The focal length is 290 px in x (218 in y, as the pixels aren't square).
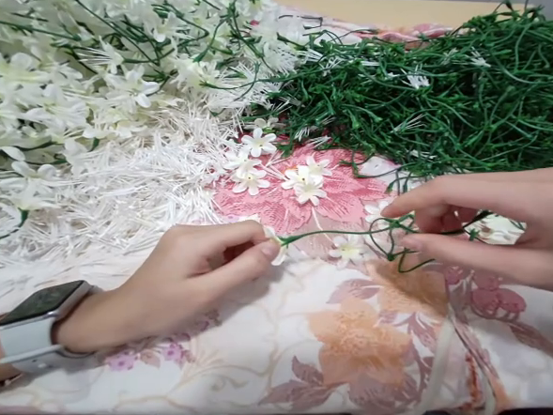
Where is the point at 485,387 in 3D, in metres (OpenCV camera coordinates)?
(0.133, 0.151, 0.189)

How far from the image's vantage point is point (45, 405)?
0.578 ft

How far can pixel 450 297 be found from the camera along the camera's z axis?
211 millimetres

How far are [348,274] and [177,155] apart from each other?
18.0cm

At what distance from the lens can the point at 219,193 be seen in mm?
248

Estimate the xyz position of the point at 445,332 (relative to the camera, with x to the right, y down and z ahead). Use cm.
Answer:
(11.4, 11.2, 20.0)

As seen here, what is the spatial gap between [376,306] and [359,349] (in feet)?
0.123

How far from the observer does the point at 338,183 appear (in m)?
0.258

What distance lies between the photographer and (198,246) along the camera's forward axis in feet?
0.504

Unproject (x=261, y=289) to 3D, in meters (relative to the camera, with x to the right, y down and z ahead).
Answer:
(-0.011, 0.077, 0.211)

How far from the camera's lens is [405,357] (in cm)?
19.2

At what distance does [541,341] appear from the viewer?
0.677 feet

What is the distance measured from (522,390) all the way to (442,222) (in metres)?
0.156

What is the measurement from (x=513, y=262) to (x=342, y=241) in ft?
0.353

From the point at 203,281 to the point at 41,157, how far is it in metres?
0.167

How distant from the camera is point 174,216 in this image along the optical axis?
9.12 inches

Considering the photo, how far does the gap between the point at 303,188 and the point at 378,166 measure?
0.081 metres

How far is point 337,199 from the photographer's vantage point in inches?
9.84
